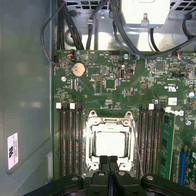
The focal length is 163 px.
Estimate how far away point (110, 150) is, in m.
0.25
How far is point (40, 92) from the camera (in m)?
0.21
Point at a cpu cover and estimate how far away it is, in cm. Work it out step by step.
Location: (110, 121)
Edges: (85, 140), (135, 141)
Apparent span = sqrt((135 - 85)^2 + (141 - 140)^2) = 50 px
Real span ≈ 7.8 cm
Depth = focal length * real span / apparent span = 163 * 7.8 / 50 = 25.4 cm
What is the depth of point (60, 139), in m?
0.26
